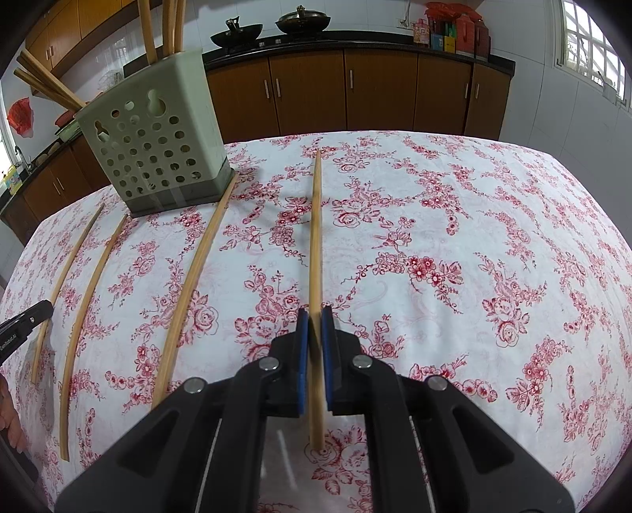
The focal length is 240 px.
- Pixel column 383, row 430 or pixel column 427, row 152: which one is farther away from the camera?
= pixel column 427, row 152
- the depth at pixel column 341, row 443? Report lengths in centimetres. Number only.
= 8.7
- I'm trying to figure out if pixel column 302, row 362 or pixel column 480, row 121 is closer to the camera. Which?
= pixel column 302, row 362
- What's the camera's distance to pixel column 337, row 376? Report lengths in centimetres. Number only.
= 7.2
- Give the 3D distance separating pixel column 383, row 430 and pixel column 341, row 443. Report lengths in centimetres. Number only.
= 5.9
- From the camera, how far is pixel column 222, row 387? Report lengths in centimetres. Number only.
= 6.7
